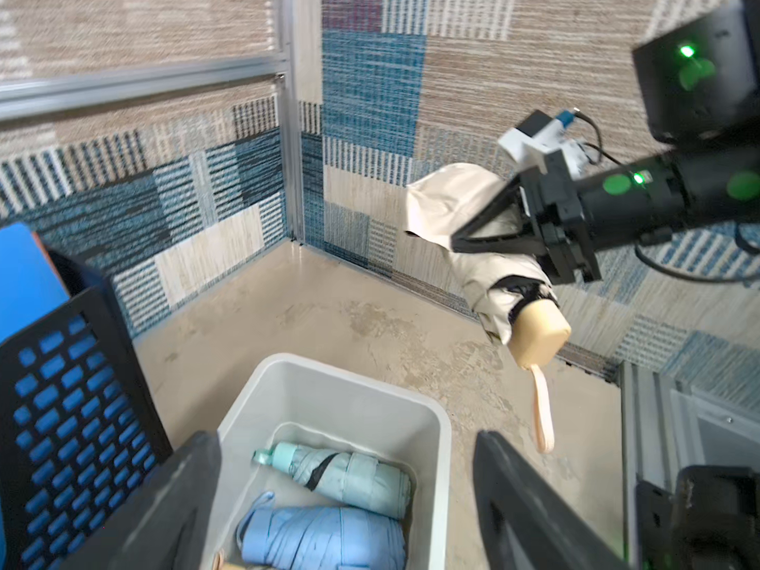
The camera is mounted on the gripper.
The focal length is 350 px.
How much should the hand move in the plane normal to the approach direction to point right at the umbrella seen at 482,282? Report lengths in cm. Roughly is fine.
Right: 10cm, down: 5cm.
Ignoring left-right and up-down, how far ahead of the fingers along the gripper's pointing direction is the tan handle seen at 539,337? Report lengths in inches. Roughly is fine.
5in.
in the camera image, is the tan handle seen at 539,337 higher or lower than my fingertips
Higher.
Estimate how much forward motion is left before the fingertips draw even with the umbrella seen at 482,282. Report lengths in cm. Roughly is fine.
17cm.
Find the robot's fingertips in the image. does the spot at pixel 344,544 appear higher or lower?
Lower.
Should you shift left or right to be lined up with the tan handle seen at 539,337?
Right.
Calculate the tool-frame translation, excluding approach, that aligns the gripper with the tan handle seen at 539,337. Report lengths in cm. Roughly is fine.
Right: 13cm, down: 7cm.
